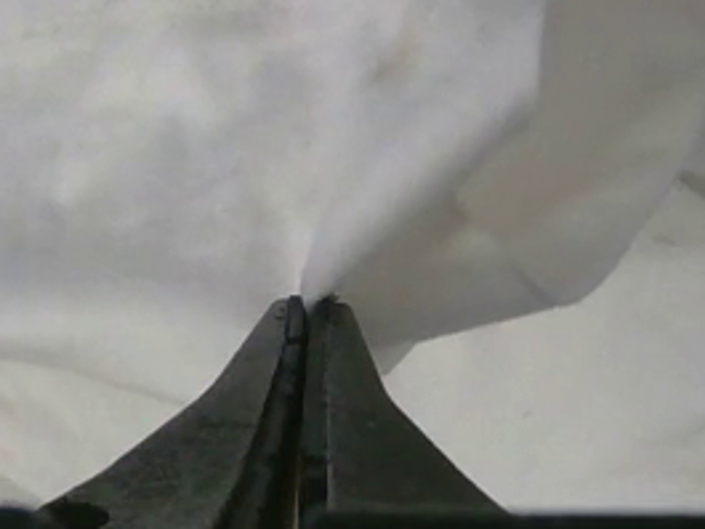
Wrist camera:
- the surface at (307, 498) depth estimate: 0.083 m
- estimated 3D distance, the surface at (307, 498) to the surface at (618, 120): 0.113 m
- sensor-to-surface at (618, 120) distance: 0.176 m
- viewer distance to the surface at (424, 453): 0.094 m
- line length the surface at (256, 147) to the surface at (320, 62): 0.023 m
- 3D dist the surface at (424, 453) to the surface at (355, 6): 0.113 m
